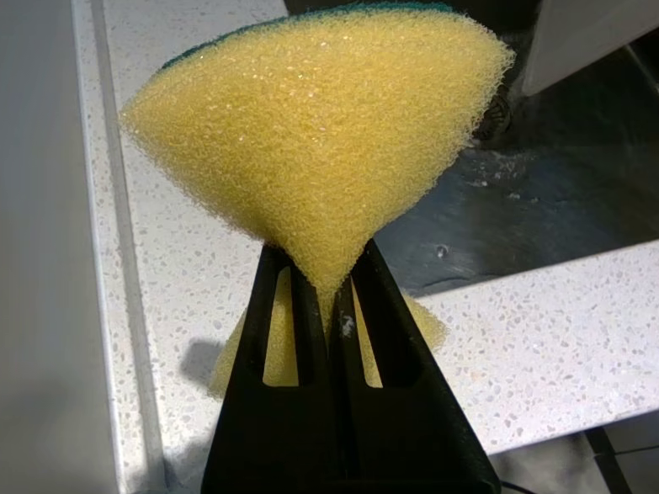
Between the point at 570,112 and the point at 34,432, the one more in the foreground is the point at 34,432.
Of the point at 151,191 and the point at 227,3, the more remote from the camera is the point at 227,3.
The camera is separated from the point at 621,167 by 67.7 cm.
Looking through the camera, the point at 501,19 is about 72.8 cm away.
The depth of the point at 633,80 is 73.2 cm.
